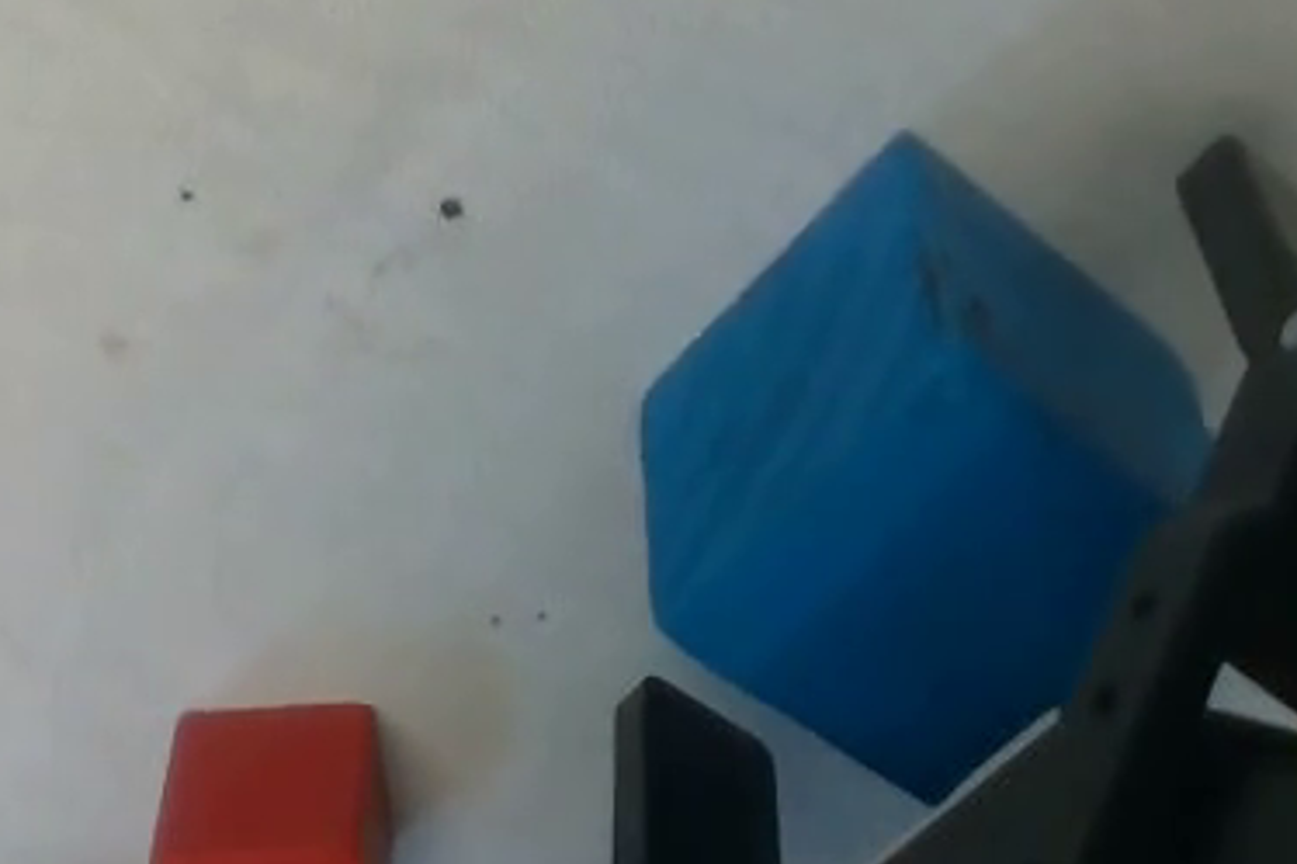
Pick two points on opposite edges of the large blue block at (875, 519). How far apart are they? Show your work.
Real size ~ 6.6 cm
Edges: (743, 685), (1076, 268)
Size in pixels = sqrt((1076 - 743)**2 + (685 - 268)**2) = 534 px
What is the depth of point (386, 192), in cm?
25.1
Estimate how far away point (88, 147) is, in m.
0.247
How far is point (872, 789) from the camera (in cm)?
32.0
